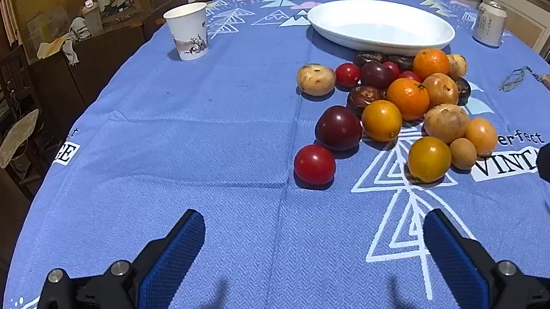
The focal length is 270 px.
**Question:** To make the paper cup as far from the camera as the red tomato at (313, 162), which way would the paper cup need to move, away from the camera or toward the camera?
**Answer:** toward the camera

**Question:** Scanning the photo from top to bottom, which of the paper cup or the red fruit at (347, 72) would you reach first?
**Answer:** the paper cup

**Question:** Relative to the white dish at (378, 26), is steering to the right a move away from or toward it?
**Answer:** toward

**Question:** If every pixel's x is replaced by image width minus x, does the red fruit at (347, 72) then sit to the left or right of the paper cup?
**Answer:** left

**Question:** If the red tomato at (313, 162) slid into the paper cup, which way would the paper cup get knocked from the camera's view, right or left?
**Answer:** left

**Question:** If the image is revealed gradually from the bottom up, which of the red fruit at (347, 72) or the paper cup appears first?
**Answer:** the red fruit

